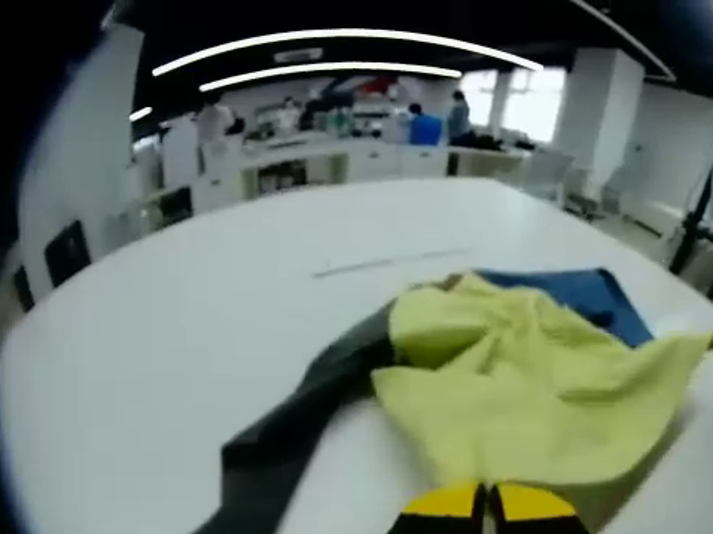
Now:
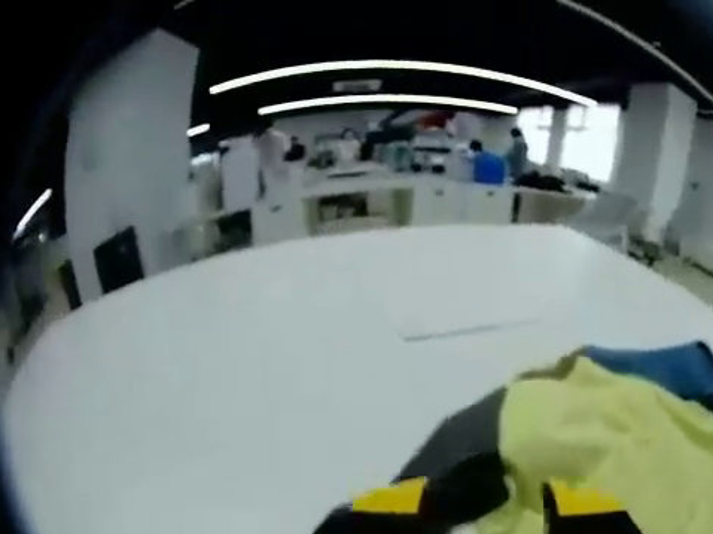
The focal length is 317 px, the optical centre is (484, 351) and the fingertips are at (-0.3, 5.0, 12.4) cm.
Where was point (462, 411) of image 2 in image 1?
[358, 323]
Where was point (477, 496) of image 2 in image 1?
[361, 379]
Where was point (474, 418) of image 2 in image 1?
[369, 324]
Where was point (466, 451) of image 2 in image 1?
[357, 346]
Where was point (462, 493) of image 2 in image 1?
[346, 375]
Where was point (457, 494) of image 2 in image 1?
[341, 376]
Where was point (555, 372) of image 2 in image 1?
[443, 285]
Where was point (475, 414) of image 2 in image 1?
[371, 321]
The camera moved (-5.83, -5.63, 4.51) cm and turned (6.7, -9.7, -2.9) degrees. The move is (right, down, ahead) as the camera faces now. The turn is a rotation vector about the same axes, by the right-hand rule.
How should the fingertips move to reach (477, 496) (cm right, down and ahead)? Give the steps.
Match in image 1: (361, 379)
Lens distortion: too large to triangulate
Depth by eye ≈ 22.1 cm
Right of the camera ≈ -0.5 cm
Down from the camera ≈ 10.9 cm
From the fingertips = (right, down, depth) - fingertips = (-0.5, 10.9, 22.1) - (-0.3, 5.0, 12.4) = (-0.2, 5.9, 9.7) cm
If I closed now, would that point be between the fingertips? no
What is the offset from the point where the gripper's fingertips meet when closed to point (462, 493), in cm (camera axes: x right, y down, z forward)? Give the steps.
Match in image 1: (346, 375)
Lens distortion: too large to triangulate
Depth by eye ≈ 21.9 cm
Right of the camera ≈ -1.6 cm
Down from the camera ≈ 10.6 cm
From the fingertips = (right, down, depth) - fingertips = (-1.6, 10.6, 21.9) - (-0.3, 5.0, 12.4) = (-1.3, 5.6, 9.5) cm
If I closed now, would that point be between the fingertips? no
